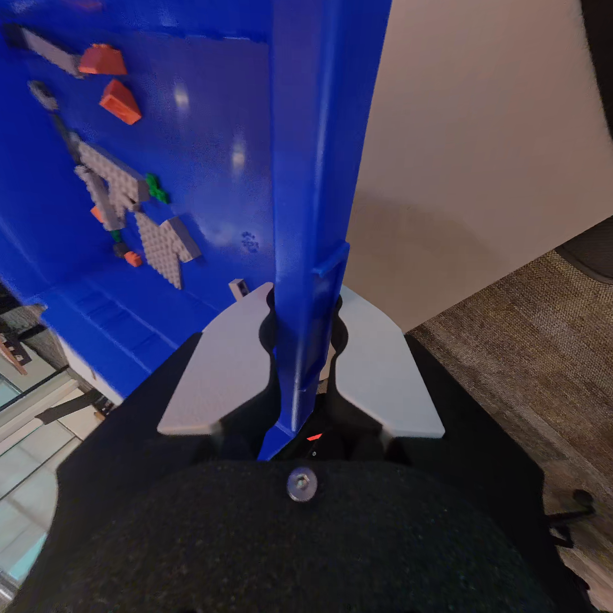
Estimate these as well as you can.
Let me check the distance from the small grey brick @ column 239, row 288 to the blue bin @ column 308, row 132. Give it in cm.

about 13.8 cm

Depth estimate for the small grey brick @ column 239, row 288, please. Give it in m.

about 0.191 m

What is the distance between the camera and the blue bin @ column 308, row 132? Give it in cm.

about 6.6 cm

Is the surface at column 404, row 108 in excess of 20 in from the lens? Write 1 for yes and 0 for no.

0

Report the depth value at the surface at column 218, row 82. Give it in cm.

about 12.5 cm

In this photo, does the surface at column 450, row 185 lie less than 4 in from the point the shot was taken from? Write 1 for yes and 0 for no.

0

